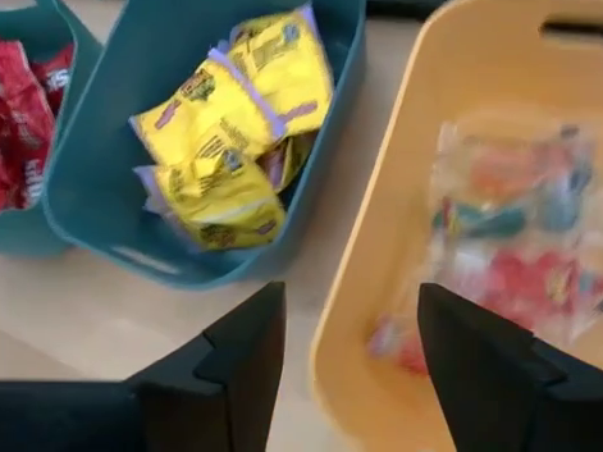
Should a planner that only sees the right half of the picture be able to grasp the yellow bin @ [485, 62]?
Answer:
yes
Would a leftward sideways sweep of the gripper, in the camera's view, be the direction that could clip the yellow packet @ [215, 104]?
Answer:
yes
